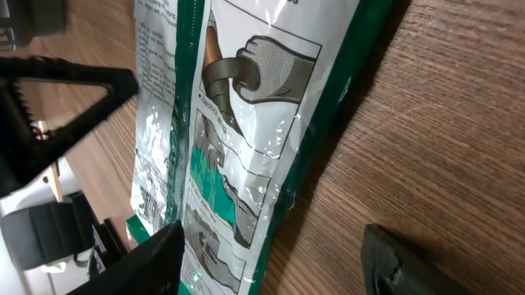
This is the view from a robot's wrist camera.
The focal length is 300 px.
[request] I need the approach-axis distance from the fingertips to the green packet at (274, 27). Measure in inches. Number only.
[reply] 0.4
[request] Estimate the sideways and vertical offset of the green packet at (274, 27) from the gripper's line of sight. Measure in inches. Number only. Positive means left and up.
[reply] [0.0, 2.5]
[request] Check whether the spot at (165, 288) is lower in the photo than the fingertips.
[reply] yes
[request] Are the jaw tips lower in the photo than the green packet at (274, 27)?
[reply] yes
